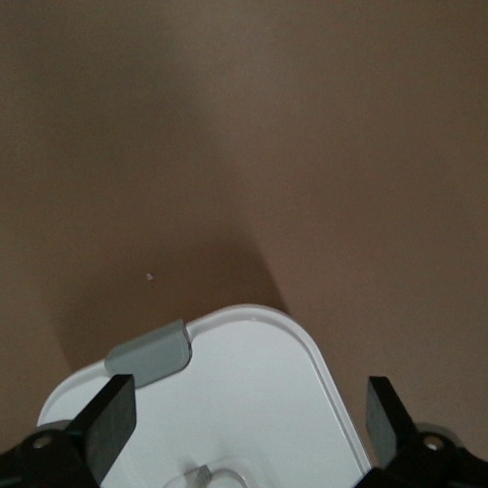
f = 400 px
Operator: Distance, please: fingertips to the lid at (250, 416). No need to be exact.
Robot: 15 centimeters
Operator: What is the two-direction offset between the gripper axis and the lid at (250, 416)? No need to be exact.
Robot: left: 1 centimeter and down: 8 centimeters
